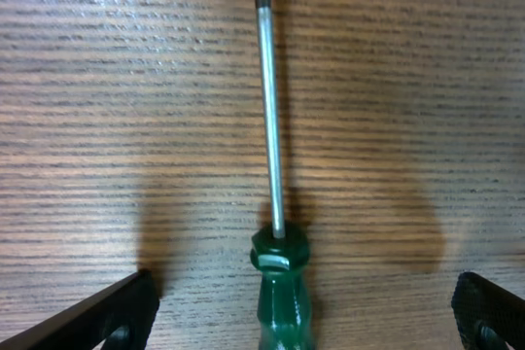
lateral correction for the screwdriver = Left 6 millimeters.
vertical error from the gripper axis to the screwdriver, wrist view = Up 21 millimeters.
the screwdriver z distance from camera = 78 millimeters.
